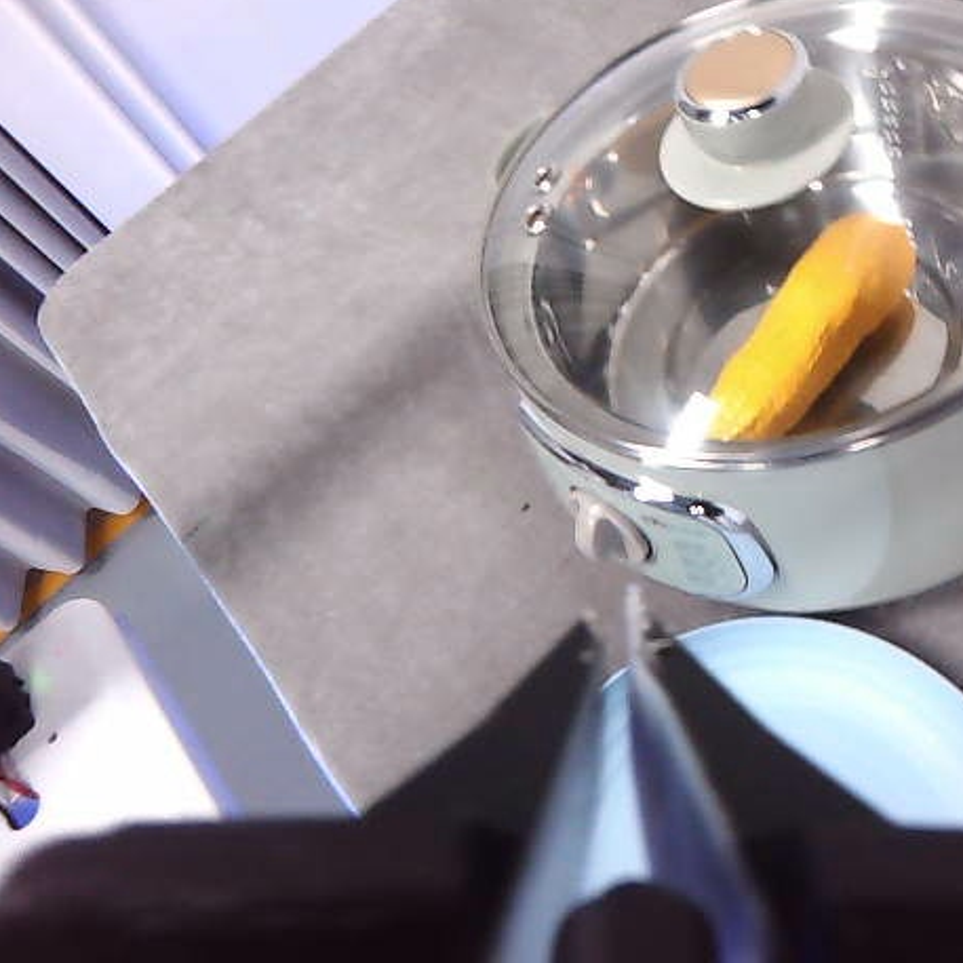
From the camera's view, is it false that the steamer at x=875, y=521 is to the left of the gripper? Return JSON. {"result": "yes"}
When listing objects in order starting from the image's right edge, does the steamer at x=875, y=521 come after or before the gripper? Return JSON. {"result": "before"}
